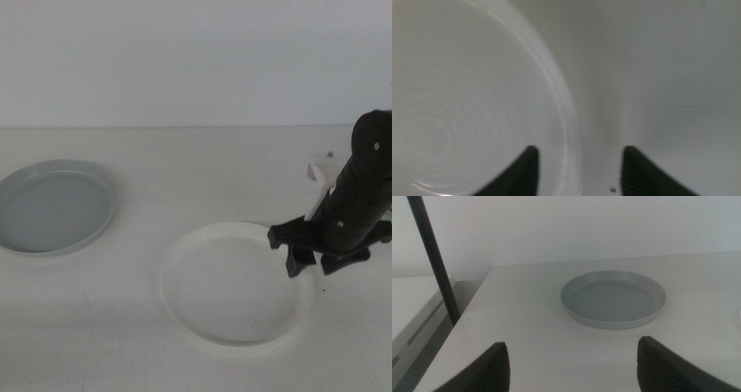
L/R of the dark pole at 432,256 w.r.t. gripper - left
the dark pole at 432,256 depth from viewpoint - 0.393 metres
